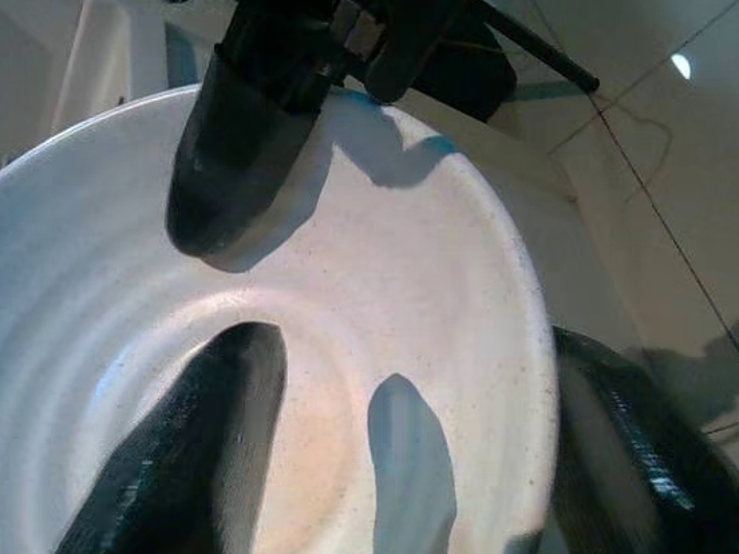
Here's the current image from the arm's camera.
* **measured depth of pixel column 723, row 438:** 791 millimetres
* **pixel column 371, row 190 distance to camera:** 142 millimetres
* **viewer distance to pixel column 280, row 517:** 134 millimetres
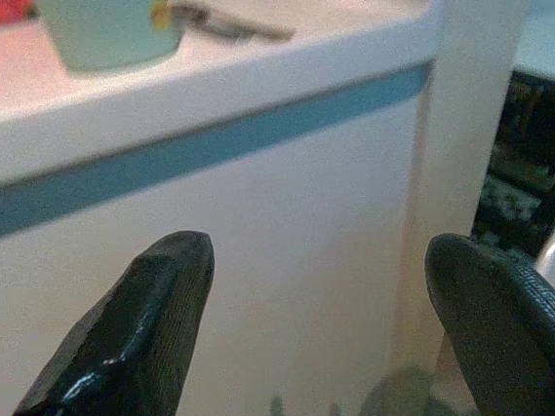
* **measured depth of pixel column 236, row 199:** 330 millimetres
* **pixel column 267, row 130 distance to camera:** 309 millimetres
* **viewer distance to pixel column 119, row 174:** 275 millimetres
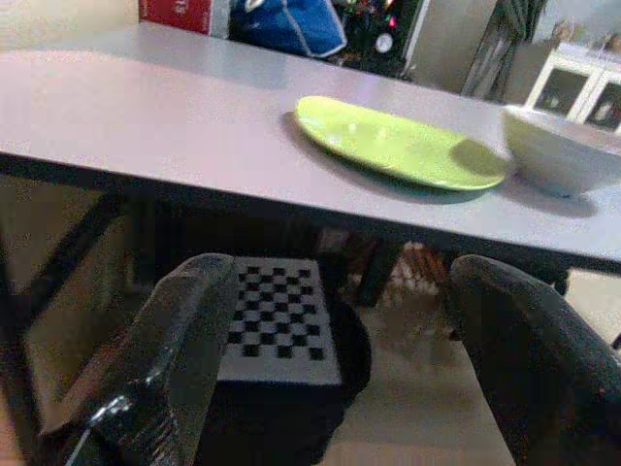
* **measured depth of pixel column 282, row 36:** 954 millimetres
* **pixel column 81, row 172 distance to camera:** 249 millimetres
* **viewer distance to pixel column 276, row 20:** 936 millimetres
